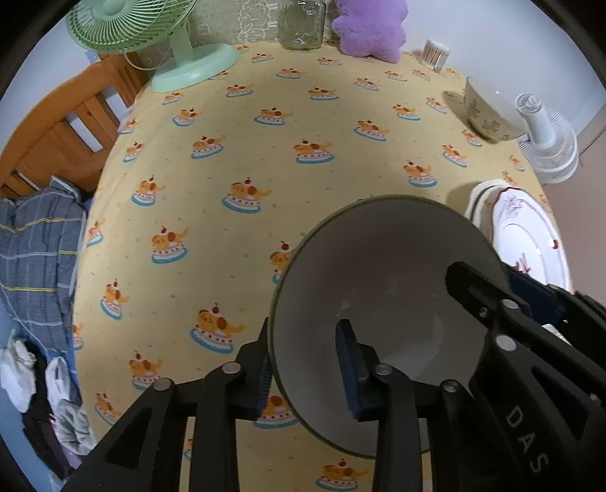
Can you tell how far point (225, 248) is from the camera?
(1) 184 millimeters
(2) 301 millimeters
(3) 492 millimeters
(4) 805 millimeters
1
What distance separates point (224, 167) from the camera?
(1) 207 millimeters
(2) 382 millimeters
1
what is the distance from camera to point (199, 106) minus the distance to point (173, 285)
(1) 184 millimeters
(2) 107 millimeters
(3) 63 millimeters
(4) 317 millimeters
3
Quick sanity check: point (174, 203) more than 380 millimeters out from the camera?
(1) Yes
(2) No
2
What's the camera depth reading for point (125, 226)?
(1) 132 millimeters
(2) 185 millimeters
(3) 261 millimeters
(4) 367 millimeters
2
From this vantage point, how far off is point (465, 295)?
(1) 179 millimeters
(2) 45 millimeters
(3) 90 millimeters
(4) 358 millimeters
3
